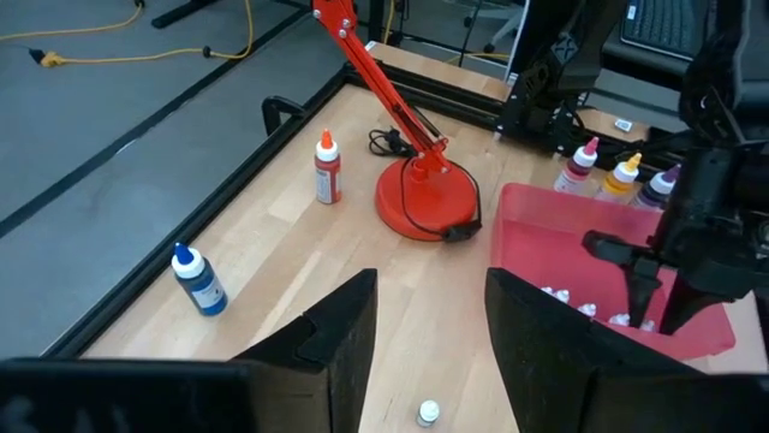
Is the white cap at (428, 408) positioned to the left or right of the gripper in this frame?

right

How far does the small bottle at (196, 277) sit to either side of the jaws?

left: 8.0 inches

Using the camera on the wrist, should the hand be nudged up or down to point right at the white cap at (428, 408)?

down

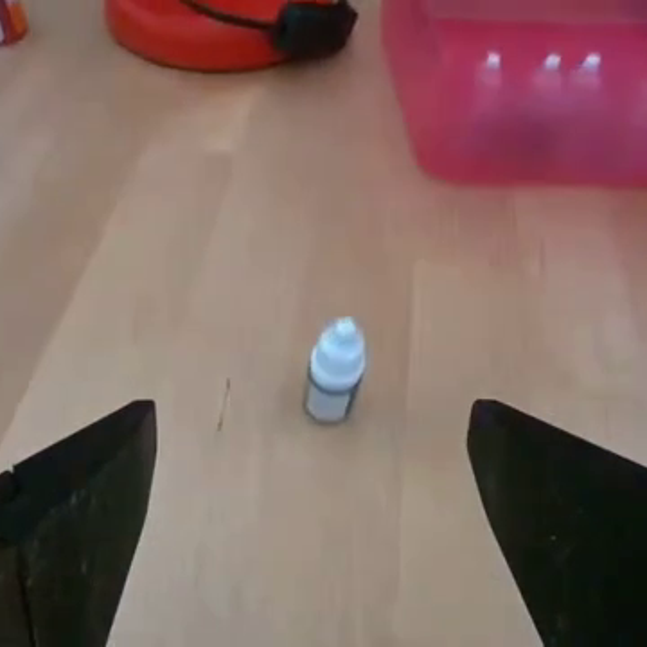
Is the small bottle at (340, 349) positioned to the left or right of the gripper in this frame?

right

